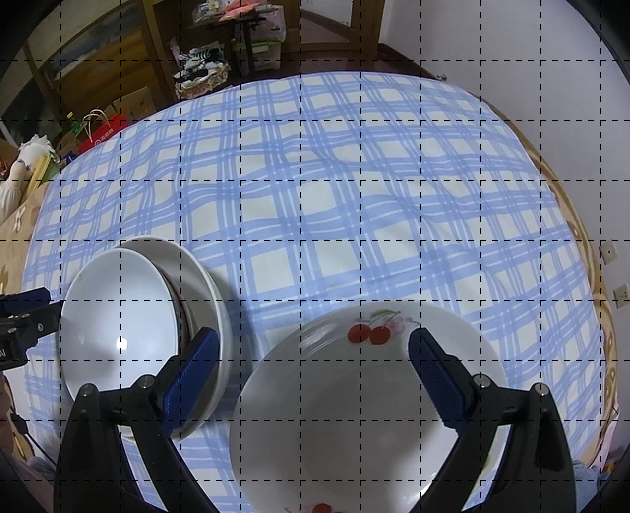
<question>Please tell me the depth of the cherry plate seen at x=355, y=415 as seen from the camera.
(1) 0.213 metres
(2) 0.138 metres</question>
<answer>(2)</answer>
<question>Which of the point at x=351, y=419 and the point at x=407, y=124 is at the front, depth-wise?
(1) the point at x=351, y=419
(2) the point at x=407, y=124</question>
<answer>(1)</answer>
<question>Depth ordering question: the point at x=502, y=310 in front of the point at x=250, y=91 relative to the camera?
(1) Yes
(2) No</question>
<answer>(1)</answer>
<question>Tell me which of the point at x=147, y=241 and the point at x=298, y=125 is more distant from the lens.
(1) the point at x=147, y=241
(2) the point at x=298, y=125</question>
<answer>(2)</answer>
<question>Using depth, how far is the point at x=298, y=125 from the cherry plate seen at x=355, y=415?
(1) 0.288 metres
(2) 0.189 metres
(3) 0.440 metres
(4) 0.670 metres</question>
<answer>(1)</answer>
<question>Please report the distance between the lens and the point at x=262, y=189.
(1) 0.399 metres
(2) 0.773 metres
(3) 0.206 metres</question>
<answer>(3)</answer>
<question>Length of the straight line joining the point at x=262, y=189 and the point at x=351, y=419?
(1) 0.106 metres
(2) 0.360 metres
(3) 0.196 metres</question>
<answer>(3)</answer>
